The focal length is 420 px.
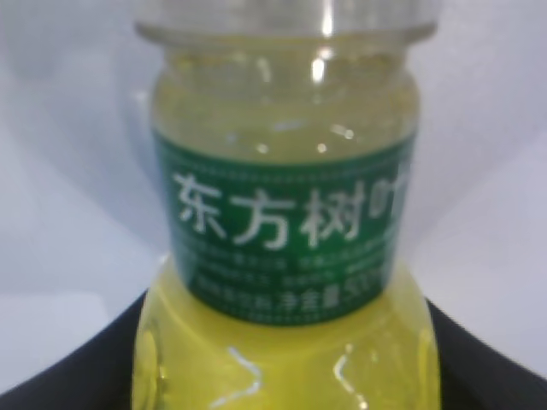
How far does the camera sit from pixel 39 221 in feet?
0.359

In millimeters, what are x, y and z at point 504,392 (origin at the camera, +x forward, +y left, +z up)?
(65, -35, -31)

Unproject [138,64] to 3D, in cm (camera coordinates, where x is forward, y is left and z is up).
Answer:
(9.2, 2.9, 2.8)

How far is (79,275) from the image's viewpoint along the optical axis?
12.0 cm

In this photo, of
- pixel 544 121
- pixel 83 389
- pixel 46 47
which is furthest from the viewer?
pixel 544 121

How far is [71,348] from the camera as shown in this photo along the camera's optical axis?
5.42 inches

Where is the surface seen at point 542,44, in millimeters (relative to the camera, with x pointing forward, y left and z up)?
(96, -61, 33)

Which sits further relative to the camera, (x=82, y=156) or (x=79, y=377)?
(x=82, y=156)

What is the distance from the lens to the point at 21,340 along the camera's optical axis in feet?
0.439

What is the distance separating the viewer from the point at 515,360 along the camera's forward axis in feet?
0.528

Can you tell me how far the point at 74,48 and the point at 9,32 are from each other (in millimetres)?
12

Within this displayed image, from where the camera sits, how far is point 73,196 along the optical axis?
0.106 meters

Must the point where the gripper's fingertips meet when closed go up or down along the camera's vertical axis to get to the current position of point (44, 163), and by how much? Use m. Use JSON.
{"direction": "up", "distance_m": 0.038}

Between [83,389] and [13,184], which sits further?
[13,184]

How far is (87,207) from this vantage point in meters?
0.108

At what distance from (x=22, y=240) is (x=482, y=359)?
111 millimetres

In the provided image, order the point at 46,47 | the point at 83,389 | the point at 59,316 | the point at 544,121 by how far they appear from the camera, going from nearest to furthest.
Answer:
the point at 83,389 < the point at 46,47 < the point at 544,121 < the point at 59,316

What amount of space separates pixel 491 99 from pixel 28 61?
10.5 centimetres

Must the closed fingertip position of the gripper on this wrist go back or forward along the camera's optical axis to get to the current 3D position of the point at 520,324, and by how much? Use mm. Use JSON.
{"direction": "forward", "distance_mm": 28}

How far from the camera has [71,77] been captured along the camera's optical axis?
0.091 meters

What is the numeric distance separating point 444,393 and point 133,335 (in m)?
0.060

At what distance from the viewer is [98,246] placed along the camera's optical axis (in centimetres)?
11.5

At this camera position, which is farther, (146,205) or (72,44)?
(146,205)

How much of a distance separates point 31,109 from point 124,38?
27 mm

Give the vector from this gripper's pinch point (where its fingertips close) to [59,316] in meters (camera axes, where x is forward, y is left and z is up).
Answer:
(0.008, 0.067, -0.006)

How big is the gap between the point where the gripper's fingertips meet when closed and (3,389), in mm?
106
